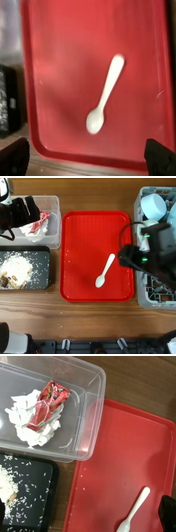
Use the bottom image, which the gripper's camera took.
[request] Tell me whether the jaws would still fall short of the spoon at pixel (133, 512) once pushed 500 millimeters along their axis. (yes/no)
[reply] No.
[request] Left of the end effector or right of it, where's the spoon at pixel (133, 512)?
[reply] That's right.
